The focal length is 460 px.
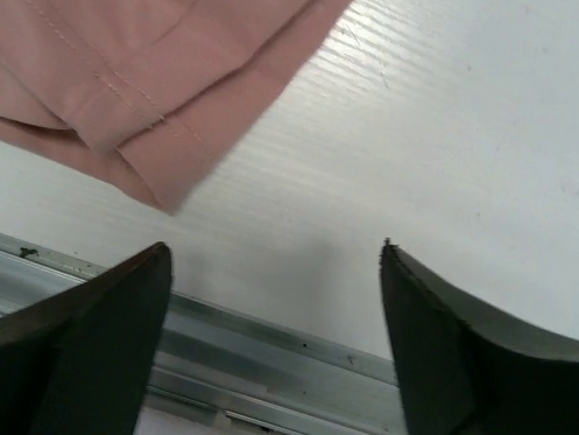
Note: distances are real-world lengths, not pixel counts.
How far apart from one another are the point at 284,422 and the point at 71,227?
13.2 centimetres

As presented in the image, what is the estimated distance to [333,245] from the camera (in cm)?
19.9

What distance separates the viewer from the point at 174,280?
198 mm

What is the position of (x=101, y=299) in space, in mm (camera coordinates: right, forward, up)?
(-40, 98, -17)

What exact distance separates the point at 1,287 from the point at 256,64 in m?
0.142

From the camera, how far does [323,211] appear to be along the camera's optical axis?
0.641 feet

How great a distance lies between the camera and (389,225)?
0.199 metres

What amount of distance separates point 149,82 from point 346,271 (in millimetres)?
111

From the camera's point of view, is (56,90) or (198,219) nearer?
(56,90)

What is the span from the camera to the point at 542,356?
0.062 m

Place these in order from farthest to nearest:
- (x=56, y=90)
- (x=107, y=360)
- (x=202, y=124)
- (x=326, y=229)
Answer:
(x=326, y=229) > (x=202, y=124) > (x=56, y=90) > (x=107, y=360)

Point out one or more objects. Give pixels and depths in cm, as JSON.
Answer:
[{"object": "metal rail", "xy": [273, 356], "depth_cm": 21.1}]

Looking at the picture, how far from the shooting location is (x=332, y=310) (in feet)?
0.674

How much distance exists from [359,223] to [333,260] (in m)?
0.020

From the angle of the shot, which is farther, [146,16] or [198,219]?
[198,219]

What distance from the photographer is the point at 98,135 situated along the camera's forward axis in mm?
147

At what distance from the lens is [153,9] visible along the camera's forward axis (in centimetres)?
15.6

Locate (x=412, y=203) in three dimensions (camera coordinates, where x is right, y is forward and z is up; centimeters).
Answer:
(5.4, 19.7, 0.6)
